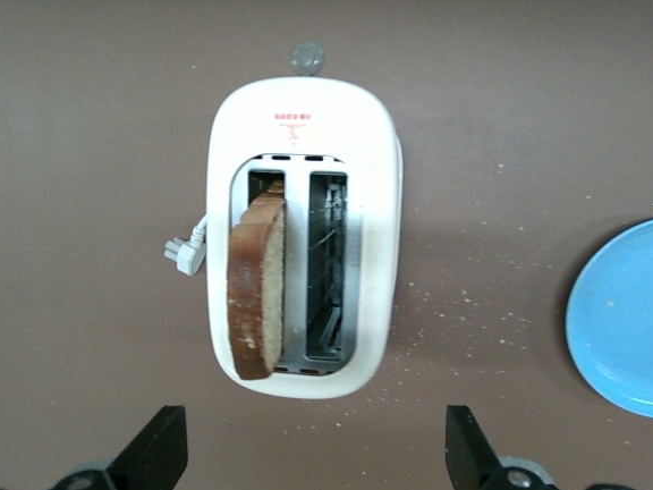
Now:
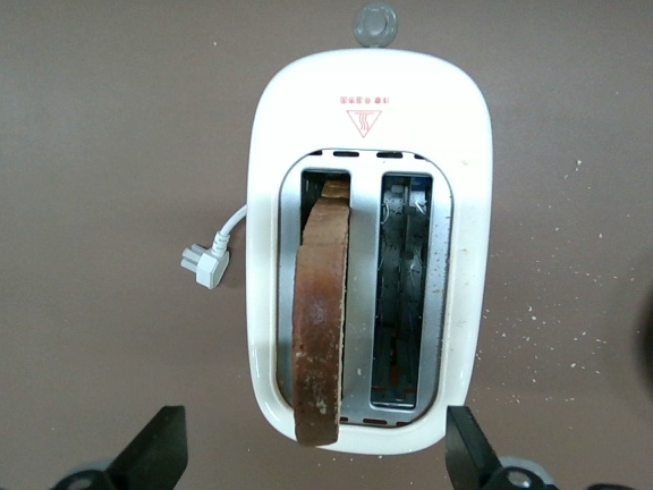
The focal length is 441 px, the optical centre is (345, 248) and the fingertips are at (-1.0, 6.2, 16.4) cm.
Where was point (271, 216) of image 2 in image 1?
[224, 206]
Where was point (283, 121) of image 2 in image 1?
[233, 133]
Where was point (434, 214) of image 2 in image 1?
[350, 204]
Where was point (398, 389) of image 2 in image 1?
[332, 348]
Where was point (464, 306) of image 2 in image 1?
[374, 276]
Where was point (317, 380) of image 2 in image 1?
[244, 321]
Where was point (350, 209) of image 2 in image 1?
[285, 200]
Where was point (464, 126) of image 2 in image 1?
[369, 135]
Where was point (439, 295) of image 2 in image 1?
[355, 268]
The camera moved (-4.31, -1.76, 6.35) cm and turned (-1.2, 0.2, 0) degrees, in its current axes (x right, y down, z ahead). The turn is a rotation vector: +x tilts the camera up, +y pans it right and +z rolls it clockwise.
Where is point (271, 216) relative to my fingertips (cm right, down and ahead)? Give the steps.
In image 1: (224, 206)
Lens distortion: small
Without the rotation = (224, 206) rotated by (1.2, -0.2, 0) degrees = (222, 197)
Disparity in x = 222 - 271 = -49 px
Pixels from centre = 222 - 345 = -123 px
Depth = (focal length · move right - pixels from centre · move ahead) / disparity = (441 · (-4.31) - (-123) · 6.35) / (-49) = (-1900.71 - (-781.05)) / (-49) = -1119.66 / (-49) = 22.9 cm
Right of the camera = (x - centre x) · depth / focal length = (271 - 345) · 22.9 / 441 = -3.8 cm
Down from the camera = (y - centre y) · depth / focal length = (216 - 248) · 22.9 / 441 = -1.7 cm
From the fingertips = (right, down, depth) - fingertips = (-3.8, -1.7, 22.9) - (-1.0, 6.2, 16.4) = (-2.8, -7.9, 6.5) cm
Between the fingers? no
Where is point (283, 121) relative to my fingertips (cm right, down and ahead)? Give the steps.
In image 1: (233, 133)
Lens distortion: small
Without the rotation = (233, 133) rotated by (1.2, -0.2, 0) degrees = (231, 123)
Disparity in x = 231 - 283 = -52 px
Pixels from centre = 231 - 345 = -114 px
Depth = (focal length · move right - pixels from centre · move ahead) / disparity = (441 · (-4.31) - (-114) · 6.35) / (-52) = (-1900.71 - (-723.9)) / (-52) = -1176.81 / (-52) = 22.6 cm
Right of the camera = (x - centre x) · depth / focal length = (283 - 345) · 22.6 / 441 = -3.2 cm
Down from the camera = (y - centre y) · depth / focal length = (121 - 248) · 22.6 / 441 = -6.5 cm
From the fingertips = (right, down, depth) - fingertips = (-3.2, -6.5, 22.6) - (-1.0, 6.2, 16.4) = (-2.2, -12.7, 6.2) cm
Between the fingers? no
